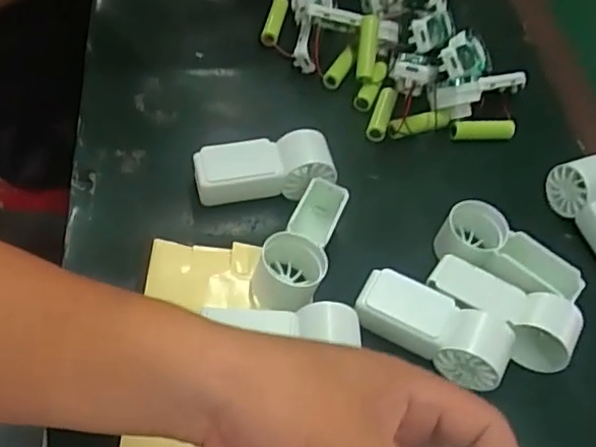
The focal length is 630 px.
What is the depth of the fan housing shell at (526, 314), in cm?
40.1
